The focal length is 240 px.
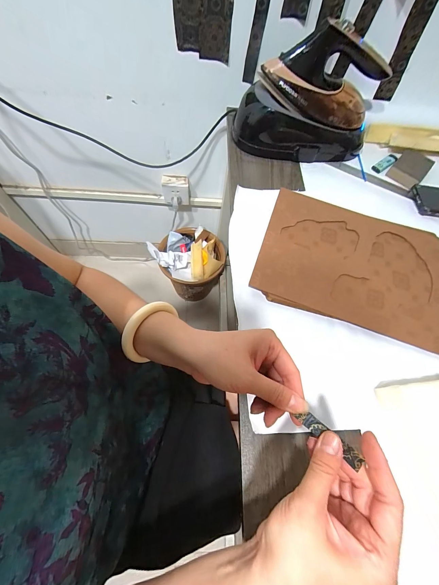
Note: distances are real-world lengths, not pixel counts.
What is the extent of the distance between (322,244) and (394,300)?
15.3cm

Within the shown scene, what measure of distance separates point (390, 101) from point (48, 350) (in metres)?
0.88

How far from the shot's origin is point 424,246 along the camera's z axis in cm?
47.1

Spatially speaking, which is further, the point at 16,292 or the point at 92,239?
the point at 92,239

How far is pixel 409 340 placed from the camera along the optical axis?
15.53 inches

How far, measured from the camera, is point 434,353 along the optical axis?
1.272ft

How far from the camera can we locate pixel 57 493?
0.18 meters

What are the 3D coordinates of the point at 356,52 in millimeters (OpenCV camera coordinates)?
(258, -450, 458)

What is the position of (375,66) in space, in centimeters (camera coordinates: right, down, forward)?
(31.1, -44.8, 48.5)

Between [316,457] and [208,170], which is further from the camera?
[208,170]

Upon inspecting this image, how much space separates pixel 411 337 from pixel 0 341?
0.52 meters

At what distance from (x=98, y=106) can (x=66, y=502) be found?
2.604 feet

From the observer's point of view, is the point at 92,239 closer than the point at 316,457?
No

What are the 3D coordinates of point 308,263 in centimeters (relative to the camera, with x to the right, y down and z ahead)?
(15.9, -5.2, 43.6)

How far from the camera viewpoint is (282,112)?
1.639 feet

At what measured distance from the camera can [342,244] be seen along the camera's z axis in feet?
1.50

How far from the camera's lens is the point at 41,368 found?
192 millimetres

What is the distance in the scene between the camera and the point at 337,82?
1.643ft

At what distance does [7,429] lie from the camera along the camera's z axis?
0.17 m

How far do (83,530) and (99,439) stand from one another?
0.206 feet

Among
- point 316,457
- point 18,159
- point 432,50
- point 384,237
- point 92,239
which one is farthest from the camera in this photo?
point 92,239

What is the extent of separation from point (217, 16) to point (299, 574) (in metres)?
0.76

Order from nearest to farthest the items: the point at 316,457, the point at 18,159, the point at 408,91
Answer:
the point at 316,457, the point at 408,91, the point at 18,159
